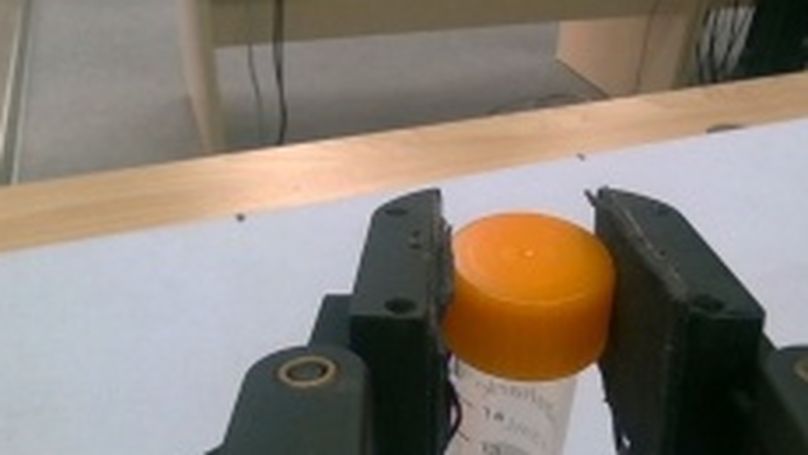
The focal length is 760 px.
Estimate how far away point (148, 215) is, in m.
0.409
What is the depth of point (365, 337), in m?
0.074
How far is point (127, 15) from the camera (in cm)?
267.2
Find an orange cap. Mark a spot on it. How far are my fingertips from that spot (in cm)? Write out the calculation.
Where the fingertips would meet: pixel (504, 295), depth ≈ 11.4 cm
Orange cap: pixel (529, 295), depth ≈ 8.6 cm
Ahead = object depth − fingertip depth = 8.6 − 11.4 = -2.8 cm
Right of the fingertips ≈ 0.1 cm
Down from the fingertips ≈ -0.2 cm
Straight-line distance = √(ahead² + right² + down²) = √((-2.8)² + 0.1² + (-0.2)²) = 2.8 cm
